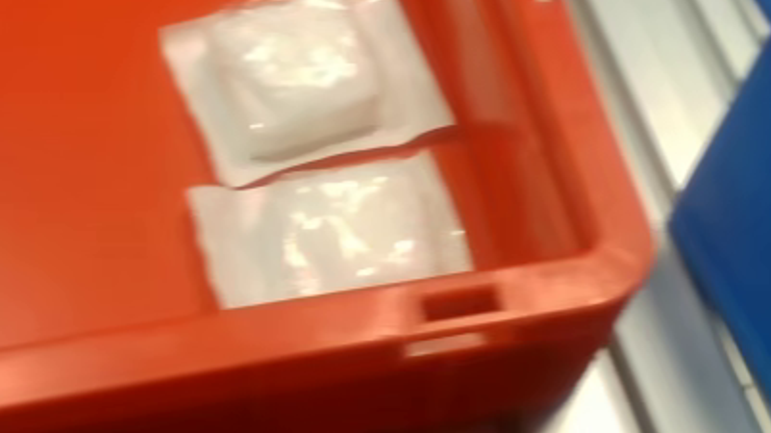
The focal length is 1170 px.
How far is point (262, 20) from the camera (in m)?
0.399
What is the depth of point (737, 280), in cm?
36.8
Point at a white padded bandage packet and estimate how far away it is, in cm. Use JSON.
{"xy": [373, 224], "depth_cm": 35.9}
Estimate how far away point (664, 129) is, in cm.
42.2
